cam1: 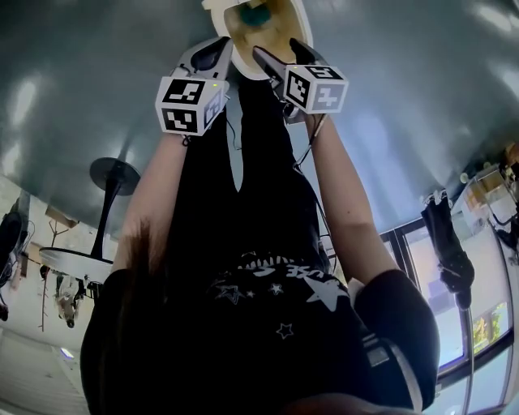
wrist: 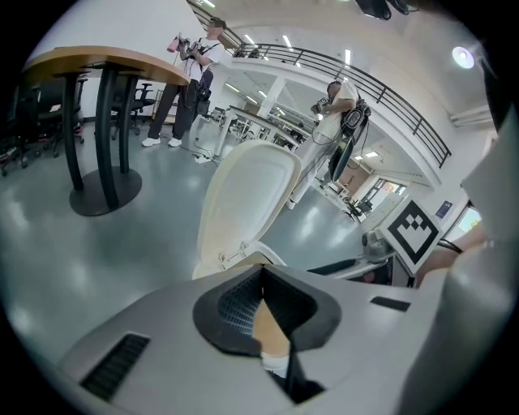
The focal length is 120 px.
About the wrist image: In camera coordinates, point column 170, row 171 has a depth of ninety-four centimetres.
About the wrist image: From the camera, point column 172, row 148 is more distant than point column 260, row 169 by one hundred nine centimetres.
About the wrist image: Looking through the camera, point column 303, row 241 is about one hundred fifteen centimetres away.
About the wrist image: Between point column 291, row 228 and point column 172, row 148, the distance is one hundred sixty-nine centimetres.
